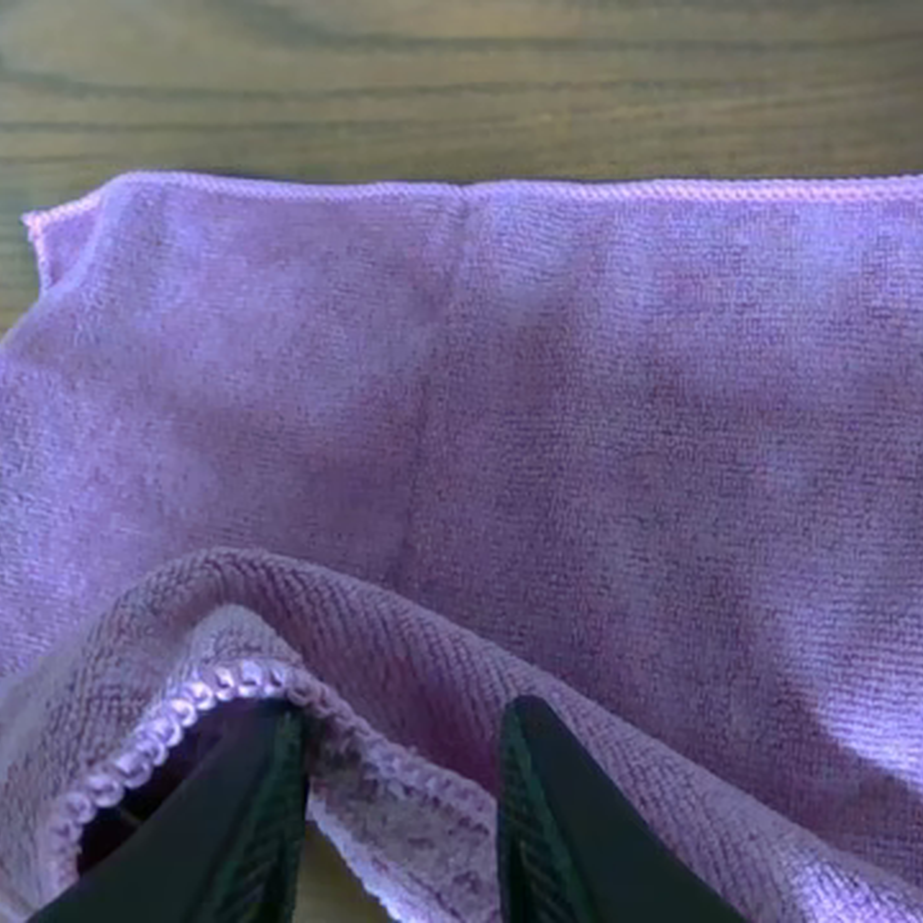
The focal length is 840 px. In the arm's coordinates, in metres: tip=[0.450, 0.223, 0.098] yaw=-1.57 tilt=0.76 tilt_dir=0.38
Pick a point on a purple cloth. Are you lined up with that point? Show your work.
Purple cloth: at (631, 449)
Going straight down, the gripper lands at: (432, 755)
Gap right in the picture ~ 0.021 m
Gap up in the picture ~ 0.064 m
Picture right, in the arm's axes = (cos(yaw), sin(yaw)) = (cos(-1.57), sin(-1.57)) = (0.001, -1.000)
Picture up, in the arm's axes = (-sin(yaw), cos(yaw)) = (1.000, 0.001)
Move = gap right * picture right + gap up * picture up = 0.021 * (0.001, -1.000) + 0.064 * (1.000, 0.001) = (0.064, -0.021) m
Goal = tip + move = (0.450, 0.223) + (0.064, -0.021) = (0.514, 0.202) m
Distance to move = sqrt(0.064**2 + (-0.021)**2) = 0.067 m
Lined up (within 0.02 m)? 0.067 >= 0.02, so no
